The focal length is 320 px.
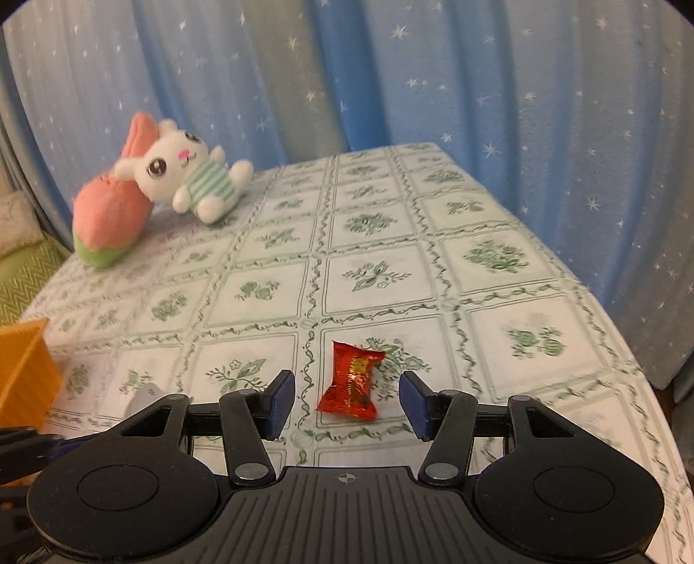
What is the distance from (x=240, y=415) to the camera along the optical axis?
80 millimetres

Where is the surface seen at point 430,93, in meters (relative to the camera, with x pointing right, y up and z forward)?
(0.156, 0.380, 0.492)

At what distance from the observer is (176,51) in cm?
48.3

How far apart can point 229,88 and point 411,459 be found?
734mm

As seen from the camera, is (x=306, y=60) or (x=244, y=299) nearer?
(x=244, y=299)

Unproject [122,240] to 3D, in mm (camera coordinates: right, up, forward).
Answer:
(-327, 89, 388)

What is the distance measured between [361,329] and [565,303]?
152 mm

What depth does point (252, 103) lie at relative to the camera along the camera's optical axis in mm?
585

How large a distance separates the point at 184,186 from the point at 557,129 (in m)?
0.650

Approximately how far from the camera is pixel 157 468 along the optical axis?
0.052 metres

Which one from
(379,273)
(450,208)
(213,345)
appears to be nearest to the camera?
(213,345)

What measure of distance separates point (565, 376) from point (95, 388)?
0.372m

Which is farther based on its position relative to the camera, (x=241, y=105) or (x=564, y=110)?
(x=241, y=105)

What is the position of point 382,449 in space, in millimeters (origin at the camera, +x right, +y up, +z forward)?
(19, -78, 157)

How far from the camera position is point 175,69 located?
516 millimetres

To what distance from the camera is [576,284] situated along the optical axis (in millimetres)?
209

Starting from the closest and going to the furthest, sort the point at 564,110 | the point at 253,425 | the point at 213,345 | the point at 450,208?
the point at 253,425 → the point at 213,345 → the point at 450,208 → the point at 564,110

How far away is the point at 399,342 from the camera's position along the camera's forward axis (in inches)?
8.18

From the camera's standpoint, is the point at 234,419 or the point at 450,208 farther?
the point at 450,208

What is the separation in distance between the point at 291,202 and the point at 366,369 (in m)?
0.295

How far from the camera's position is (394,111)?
54.2cm

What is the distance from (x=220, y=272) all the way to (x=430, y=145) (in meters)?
0.412

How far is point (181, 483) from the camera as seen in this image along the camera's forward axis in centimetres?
4.9
